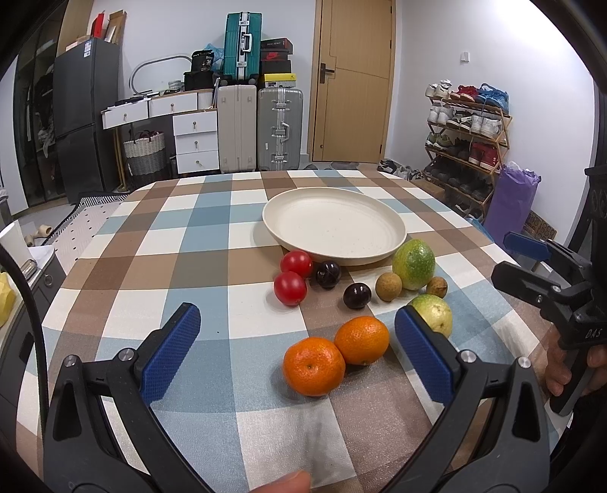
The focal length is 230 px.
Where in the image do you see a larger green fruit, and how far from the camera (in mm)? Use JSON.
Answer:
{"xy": [414, 264], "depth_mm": 235}

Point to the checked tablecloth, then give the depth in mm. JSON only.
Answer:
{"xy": [182, 243], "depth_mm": 319}

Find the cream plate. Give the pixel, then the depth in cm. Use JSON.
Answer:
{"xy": [334, 228], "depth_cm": 37.2}

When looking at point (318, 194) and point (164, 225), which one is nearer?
point (164, 225)

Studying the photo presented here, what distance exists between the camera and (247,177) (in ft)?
1.86

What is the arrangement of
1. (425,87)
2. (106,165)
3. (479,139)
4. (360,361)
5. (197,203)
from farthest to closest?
(425,87)
(106,165)
(479,139)
(197,203)
(360,361)

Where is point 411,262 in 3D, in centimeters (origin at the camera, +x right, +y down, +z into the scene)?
(12.7, 2.8, 23.7)

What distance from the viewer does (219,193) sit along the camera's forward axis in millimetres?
478

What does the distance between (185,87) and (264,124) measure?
0.79m

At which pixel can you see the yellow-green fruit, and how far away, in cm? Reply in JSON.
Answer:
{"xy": [434, 319], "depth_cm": 16.0}

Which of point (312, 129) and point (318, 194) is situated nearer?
point (318, 194)

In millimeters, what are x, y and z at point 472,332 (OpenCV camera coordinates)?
(205, 110, 199)

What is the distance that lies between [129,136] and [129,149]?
0.17 metres

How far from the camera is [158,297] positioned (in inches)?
8.95

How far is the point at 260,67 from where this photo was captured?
159.6 centimetres

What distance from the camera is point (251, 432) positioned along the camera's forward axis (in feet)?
0.41

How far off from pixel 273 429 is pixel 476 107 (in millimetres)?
2015

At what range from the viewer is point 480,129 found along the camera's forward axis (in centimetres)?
114.1

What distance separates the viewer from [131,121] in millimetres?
1388

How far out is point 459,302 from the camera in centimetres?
24.1

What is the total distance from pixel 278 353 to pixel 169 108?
1.97 m
